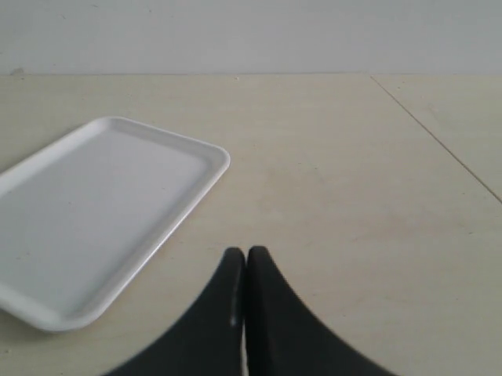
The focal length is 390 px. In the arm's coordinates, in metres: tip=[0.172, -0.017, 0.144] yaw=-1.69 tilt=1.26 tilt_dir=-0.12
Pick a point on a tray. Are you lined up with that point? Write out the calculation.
Tray: pixel (95, 212)
Spot straight below the gripper: below the picture
Offset right in the picture ≈ -0.137 m
Offset up in the picture ≈ 0.189 m
Picture right, in the arm's axes = (cos(yaw), sin(yaw)) = (cos(-1.69), sin(-1.69)) = (-0.119, -0.993)
Picture up, in the arm's axes = (-sin(yaw), cos(yaw)) = (0.993, -0.119)
Move = offset right · picture right + offset up · picture up = -0.137 · (-0.119, -0.993) + 0.189 · (0.993, -0.119) = (0.204, 0.114) m
Goal = tip + move = (0.172, -0.017) + (0.204, 0.114) = (0.376, 0.097) m
Length of the move = √(0.204² + 0.114²) = 0.234 m
Lined up (within 0.02 m)? 0.234 ≥ 0.02, so no
